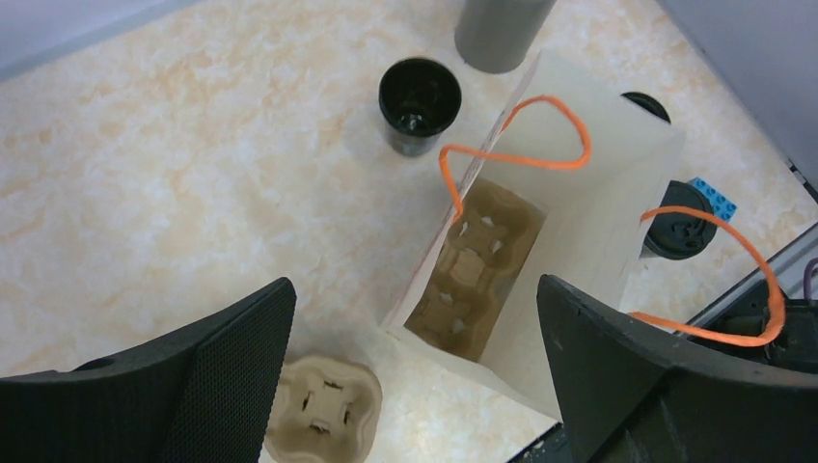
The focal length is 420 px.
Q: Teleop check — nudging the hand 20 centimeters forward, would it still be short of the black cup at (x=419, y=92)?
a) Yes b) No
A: a
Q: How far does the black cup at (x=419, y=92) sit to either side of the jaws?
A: right 0.3 centimeters
